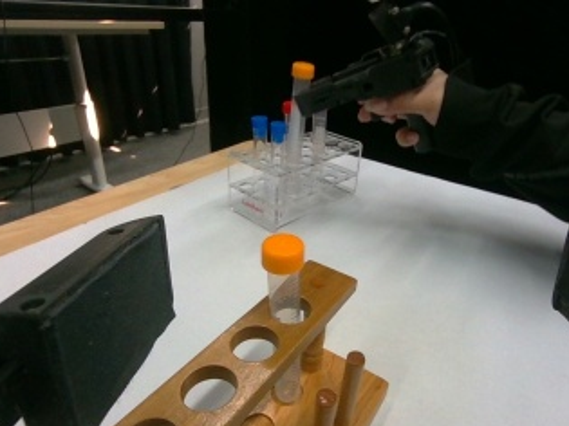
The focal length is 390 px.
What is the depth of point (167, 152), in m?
2.270
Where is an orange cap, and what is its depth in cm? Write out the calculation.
Location: (284, 244)
Edges: (262, 253), (302, 253)
Span in the image = 302 - 262 = 40 px
Real span ~ 1.9 cm
Depth = focal length * real span / span in the image = 390 * 1.9 / 40 = 18.5 cm
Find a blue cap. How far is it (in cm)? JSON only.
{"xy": [279, 125], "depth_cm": 40.0}
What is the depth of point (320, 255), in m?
0.407
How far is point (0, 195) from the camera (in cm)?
166.4
